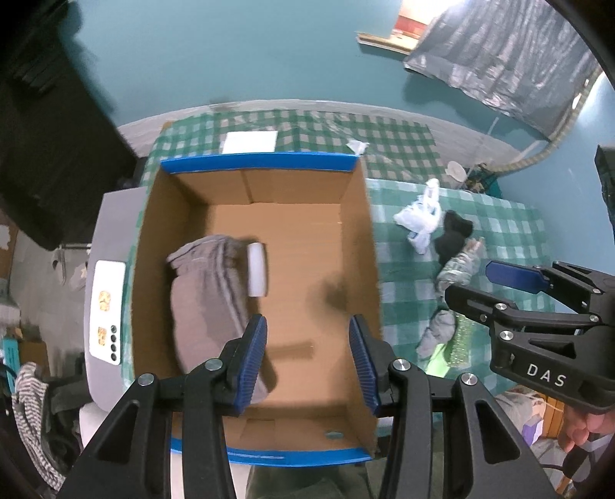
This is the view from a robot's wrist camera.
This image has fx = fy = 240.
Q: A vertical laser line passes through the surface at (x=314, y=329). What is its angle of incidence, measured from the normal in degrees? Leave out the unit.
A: 0
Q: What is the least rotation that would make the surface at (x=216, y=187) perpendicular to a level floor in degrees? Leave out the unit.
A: 1
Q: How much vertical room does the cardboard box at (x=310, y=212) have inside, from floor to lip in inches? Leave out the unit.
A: 4.0
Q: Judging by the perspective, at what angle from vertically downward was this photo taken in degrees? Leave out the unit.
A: 17
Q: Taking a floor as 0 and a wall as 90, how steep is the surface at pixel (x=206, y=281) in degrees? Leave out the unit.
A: 31
